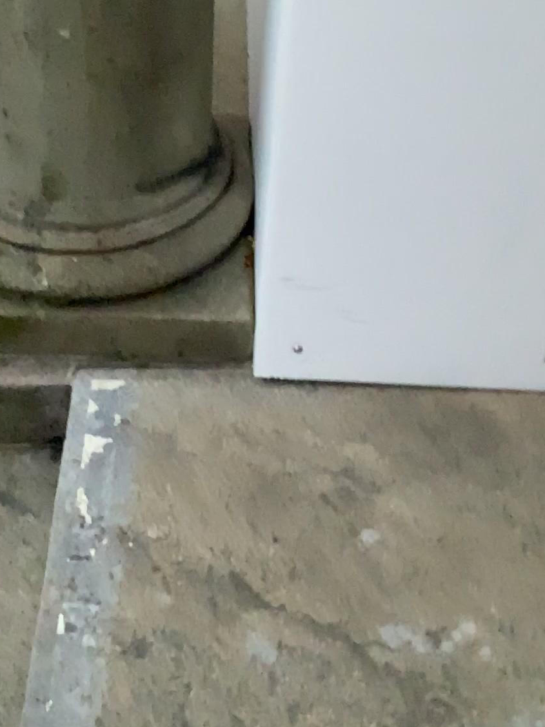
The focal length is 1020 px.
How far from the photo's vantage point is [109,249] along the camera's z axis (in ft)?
5.06

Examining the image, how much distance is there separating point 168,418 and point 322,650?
42 centimetres

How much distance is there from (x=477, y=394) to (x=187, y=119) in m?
0.63

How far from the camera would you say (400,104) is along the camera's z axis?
1.26 m

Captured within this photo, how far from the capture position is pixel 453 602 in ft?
4.56

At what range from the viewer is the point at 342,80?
4.04 feet

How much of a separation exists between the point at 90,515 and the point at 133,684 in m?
0.25

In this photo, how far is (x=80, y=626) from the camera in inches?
52.6

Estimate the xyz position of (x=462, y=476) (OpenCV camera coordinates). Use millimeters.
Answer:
(277, 163, 1527)

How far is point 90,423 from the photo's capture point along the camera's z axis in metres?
1.54

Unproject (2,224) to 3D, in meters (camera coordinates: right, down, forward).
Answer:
(-0.41, -0.21, 1.52)

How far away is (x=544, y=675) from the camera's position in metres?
1.33

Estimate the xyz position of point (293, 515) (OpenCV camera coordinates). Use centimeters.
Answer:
(3, 21, 147)

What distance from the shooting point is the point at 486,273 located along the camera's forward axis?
4.87 ft

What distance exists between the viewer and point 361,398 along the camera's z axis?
63.6 inches
